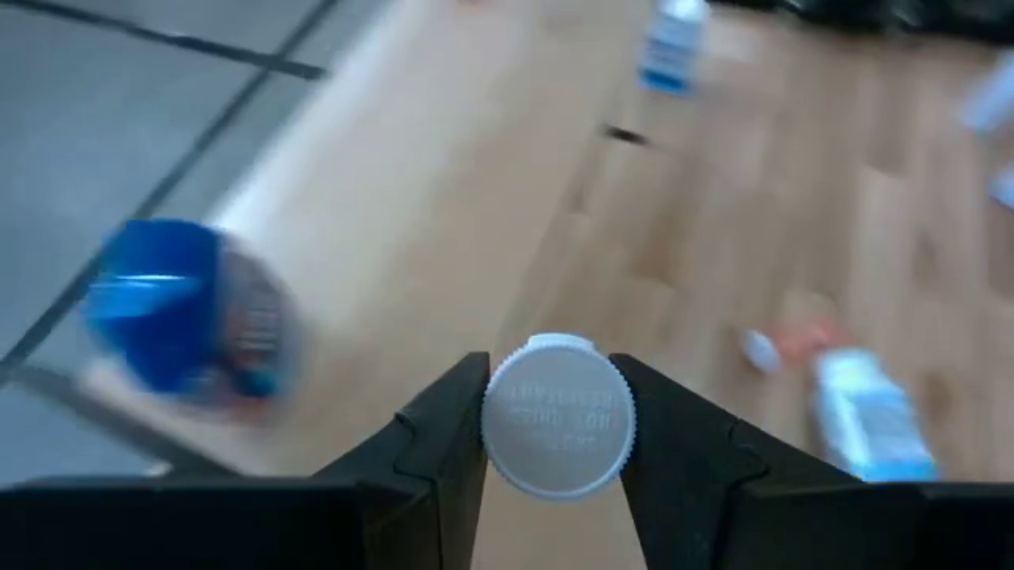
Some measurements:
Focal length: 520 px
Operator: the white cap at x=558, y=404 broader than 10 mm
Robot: yes
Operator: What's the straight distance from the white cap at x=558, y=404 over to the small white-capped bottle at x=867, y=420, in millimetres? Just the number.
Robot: 323
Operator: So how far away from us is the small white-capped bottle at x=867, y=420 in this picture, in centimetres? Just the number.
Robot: 31.8
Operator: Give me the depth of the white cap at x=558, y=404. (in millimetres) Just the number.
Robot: 86
